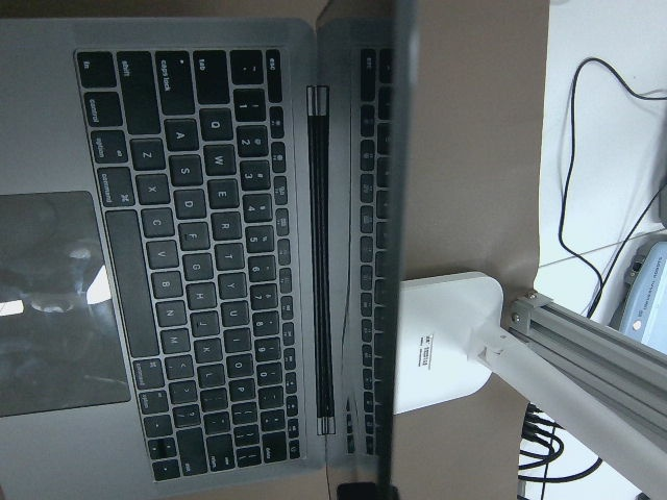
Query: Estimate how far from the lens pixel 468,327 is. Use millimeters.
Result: about 411 millimeters
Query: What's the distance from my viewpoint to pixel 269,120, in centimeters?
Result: about 28.3 centimeters
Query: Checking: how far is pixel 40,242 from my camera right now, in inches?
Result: about 10.2 inches
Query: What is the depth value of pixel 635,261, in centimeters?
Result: about 65.7 centimeters
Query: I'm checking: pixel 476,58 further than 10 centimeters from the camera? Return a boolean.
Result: true
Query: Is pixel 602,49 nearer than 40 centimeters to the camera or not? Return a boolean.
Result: false
